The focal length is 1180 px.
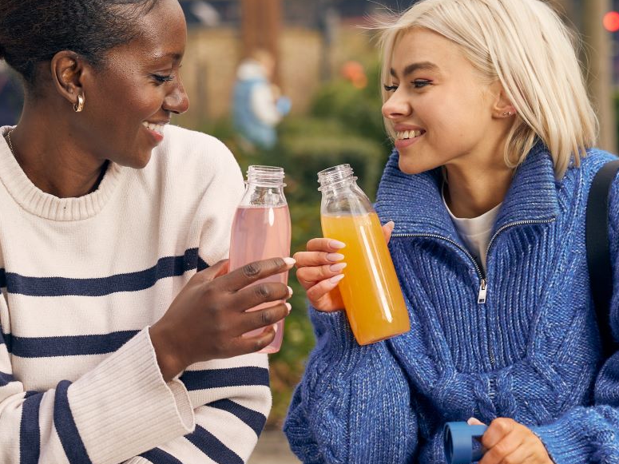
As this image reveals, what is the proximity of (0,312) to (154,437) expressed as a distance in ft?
1.37

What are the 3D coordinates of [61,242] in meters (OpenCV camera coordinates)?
(-0.51, 0.02, 2.40)

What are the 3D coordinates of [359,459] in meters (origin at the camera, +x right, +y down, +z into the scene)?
(0.10, 0.48, 2.48)

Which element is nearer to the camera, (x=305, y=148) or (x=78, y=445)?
(x=78, y=445)

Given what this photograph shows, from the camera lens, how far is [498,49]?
2.50 metres

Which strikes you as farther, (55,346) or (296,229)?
(296,229)

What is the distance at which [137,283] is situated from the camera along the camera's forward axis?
2.43m

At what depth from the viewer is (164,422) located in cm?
222

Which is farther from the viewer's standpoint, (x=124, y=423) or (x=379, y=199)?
(x=379, y=199)

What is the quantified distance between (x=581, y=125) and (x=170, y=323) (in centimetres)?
101

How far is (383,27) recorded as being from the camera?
269 cm

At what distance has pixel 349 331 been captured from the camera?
2.52 m

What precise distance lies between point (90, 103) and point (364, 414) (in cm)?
86

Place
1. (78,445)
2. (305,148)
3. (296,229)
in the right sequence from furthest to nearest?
(305,148) → (296,229) → (78,445)

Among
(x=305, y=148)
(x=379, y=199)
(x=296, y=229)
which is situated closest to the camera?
(x=379, y=199)

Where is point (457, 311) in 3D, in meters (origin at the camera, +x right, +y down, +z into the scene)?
(0.32, 0.17, 2.53)

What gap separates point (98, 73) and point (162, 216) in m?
0.33

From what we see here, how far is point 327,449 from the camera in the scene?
249 cm

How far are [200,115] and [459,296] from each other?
18310 millimetres

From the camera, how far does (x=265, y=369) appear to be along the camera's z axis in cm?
246

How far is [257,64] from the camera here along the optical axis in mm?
14213

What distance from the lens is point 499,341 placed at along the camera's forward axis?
8.18 ft

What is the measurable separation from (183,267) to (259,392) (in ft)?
1.00
